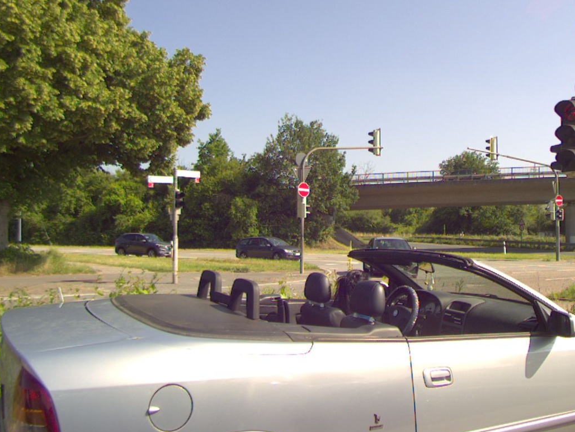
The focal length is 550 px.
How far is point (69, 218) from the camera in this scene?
194 feet

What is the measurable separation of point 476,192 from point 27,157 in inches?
1769

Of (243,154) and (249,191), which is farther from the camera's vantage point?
(243,154)

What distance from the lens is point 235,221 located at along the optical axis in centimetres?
4796

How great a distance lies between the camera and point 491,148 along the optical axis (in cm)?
2901

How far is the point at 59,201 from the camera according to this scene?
59.2 m

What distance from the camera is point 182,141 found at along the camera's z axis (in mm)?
22671

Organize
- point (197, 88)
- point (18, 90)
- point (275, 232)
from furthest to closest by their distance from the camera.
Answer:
point (275, 232) → point (197, 88) → point (18, 90)

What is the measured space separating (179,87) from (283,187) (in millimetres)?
28808

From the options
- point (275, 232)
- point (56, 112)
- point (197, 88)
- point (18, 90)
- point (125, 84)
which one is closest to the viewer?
point (18, 90)

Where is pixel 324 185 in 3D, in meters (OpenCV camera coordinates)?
(3.25, -2.55, 47.93)

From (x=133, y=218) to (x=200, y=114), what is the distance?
32.8 m

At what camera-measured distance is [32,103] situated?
17.0m

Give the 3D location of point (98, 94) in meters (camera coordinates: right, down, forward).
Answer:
(-6.26, -3.88, 18.66)

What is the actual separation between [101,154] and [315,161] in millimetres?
27941

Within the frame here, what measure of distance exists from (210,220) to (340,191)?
1280 cm

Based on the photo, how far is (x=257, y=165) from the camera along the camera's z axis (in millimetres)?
52075

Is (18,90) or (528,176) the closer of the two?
(18,90)

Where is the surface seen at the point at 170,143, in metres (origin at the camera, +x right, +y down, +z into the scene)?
(-4.99, -3.01, 24.05)

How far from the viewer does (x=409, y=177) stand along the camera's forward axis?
5388cm

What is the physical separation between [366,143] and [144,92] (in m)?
10.2

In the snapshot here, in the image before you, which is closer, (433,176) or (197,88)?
(197,88)

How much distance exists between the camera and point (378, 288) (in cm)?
428
